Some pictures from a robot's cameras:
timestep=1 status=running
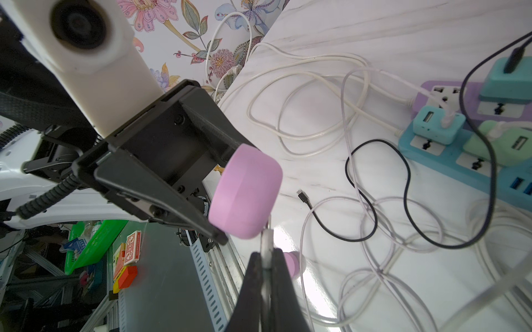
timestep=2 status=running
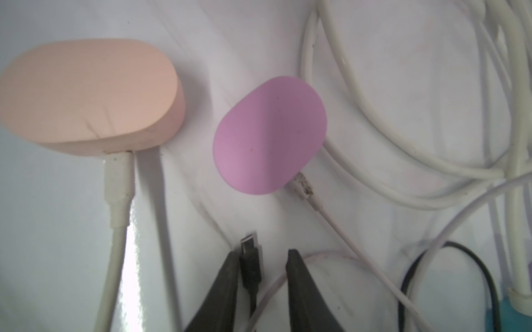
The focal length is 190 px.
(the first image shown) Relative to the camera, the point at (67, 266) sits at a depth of 0.745 metres.
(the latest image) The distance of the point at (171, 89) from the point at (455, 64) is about 0.202 metres.
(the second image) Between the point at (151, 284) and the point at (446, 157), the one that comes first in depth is the point at (151, 284).
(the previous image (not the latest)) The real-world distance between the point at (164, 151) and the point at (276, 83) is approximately 0.420 metres.
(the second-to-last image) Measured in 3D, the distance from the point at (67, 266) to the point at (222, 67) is 0.957 metres.
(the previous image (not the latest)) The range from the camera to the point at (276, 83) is 0.492 metres.
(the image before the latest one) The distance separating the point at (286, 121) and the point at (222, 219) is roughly 0.375 metres.
